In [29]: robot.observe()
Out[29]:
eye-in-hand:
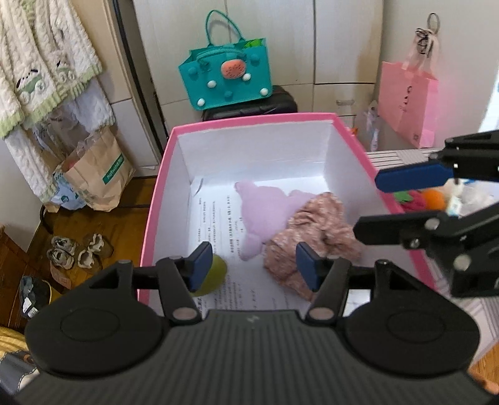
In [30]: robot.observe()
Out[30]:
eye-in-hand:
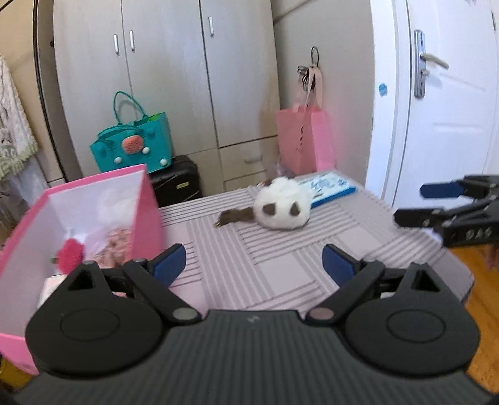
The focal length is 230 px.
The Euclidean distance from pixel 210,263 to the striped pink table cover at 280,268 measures 94 mm.
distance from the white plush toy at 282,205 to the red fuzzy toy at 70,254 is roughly 322 mm
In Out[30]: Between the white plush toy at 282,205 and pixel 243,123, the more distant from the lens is pixel 243,123.
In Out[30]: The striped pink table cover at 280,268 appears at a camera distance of 289 mm.
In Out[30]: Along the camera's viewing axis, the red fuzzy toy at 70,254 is 255 mm out.
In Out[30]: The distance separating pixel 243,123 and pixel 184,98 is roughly 320 mm.
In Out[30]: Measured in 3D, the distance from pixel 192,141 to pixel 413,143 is 938 mm.
